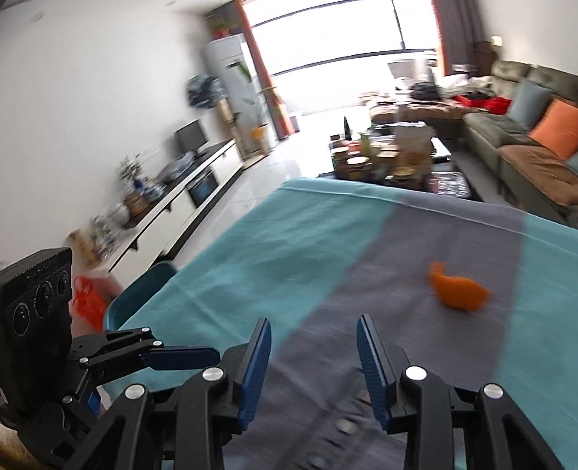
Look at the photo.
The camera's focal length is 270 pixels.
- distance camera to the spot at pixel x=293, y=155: 2.94 meters
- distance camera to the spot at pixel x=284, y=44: 3.75 meters
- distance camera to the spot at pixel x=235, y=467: 0.14 meters
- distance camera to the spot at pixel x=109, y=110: 1.65 meters
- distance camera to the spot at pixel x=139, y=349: 0.16 meters
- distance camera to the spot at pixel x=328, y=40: 3.63 meters
